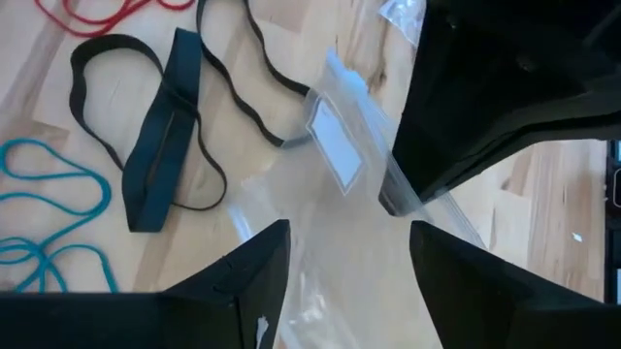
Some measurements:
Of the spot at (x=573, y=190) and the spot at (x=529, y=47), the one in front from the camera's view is the spot at (x=529, y=47).
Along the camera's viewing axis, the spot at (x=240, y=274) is 6 centimeters out.
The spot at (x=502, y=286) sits 6 centimeters from the camera.
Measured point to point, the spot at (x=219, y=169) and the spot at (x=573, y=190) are 36 centimeters apart.
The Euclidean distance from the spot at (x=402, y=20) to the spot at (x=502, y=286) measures 31 centimeters.
